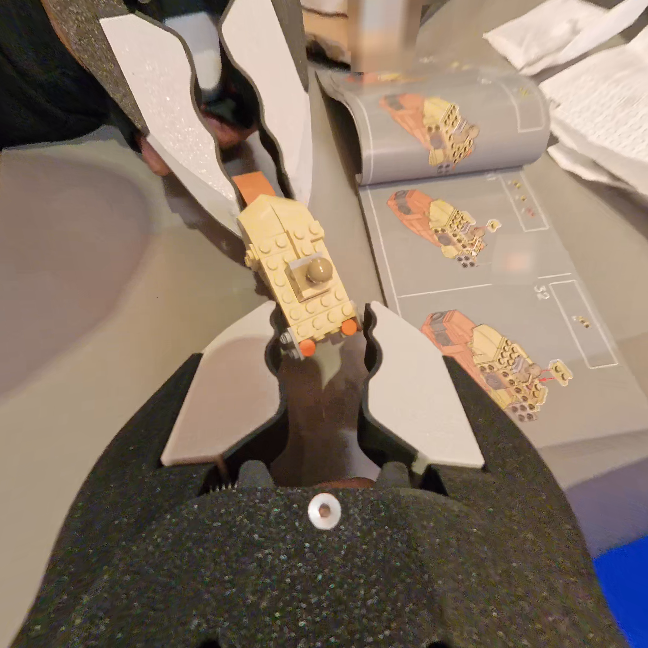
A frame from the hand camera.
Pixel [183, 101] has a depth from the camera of 0.115 meters.
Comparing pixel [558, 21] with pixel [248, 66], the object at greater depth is pixel [558, 21].
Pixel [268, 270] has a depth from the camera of 0.119 meters.
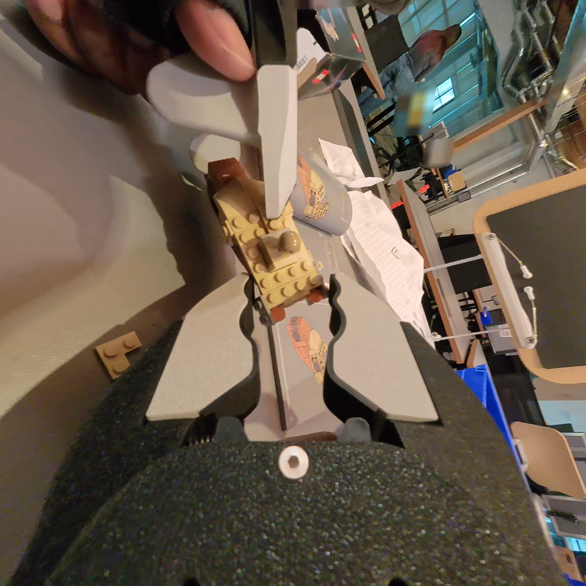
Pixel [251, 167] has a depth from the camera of 0.164 meters.
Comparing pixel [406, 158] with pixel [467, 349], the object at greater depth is pixel [406, 158].
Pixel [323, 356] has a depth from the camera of 0.228 meters.
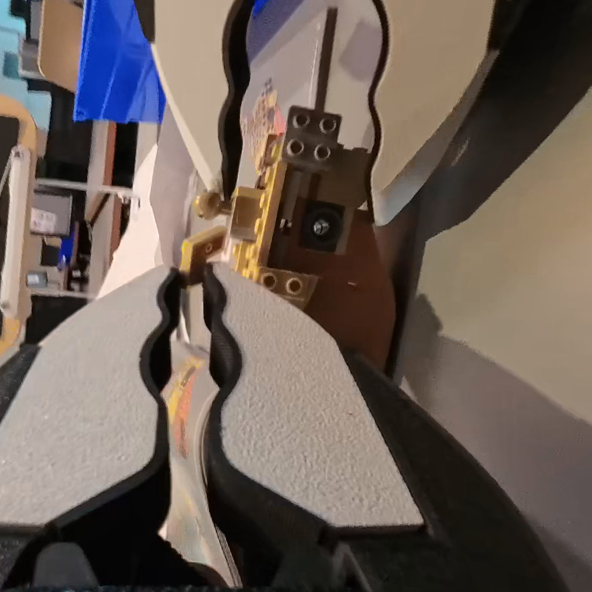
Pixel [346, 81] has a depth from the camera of 0.217 meters.
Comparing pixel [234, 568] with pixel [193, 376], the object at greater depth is pixel [193, 376].
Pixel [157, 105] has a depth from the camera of 0.421 meters.
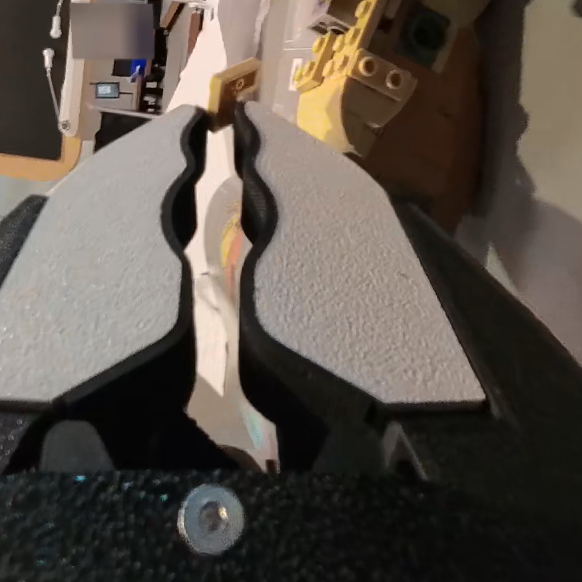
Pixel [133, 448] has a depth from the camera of 0.108 meters.
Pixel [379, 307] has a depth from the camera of 0.080 meters.
